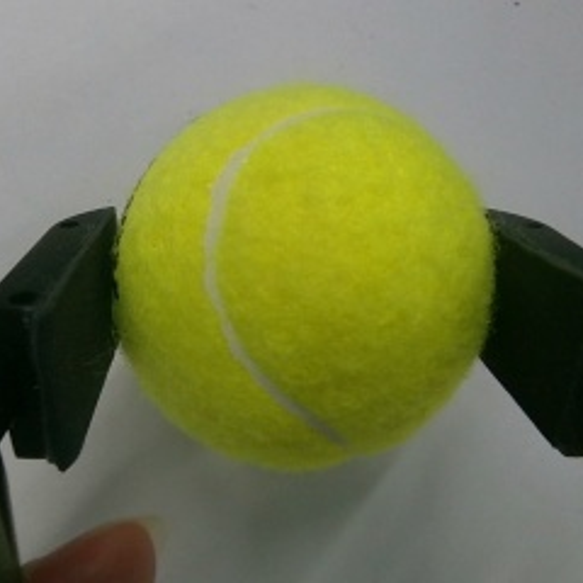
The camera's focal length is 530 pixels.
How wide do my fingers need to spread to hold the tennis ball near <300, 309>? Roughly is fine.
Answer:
Around 7 centimeters, I'd say.
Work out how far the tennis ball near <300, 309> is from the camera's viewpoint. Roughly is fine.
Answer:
I'd say 8 centimeters.
